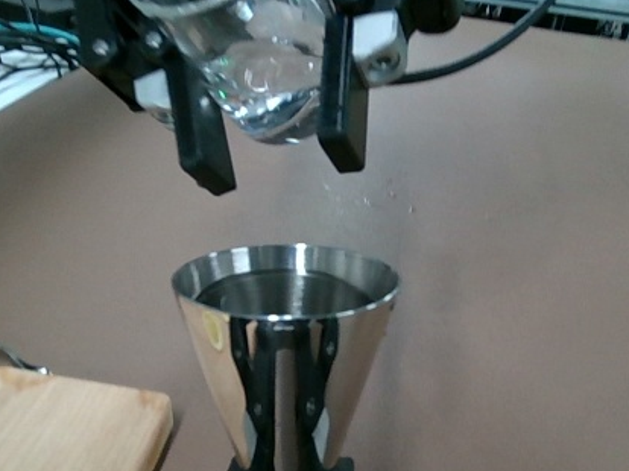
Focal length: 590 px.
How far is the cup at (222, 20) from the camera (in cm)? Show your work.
Real span: about 5.0 cm
Edges: (157, 20), (325, 20)
Span in pixels = 325 - 157 = 168 px
Depth = focal length * real span / span in pixels = 590 * 5.0 / 168 = 17.6 cm
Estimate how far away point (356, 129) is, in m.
0.18
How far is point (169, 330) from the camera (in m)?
0.32
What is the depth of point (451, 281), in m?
0.39
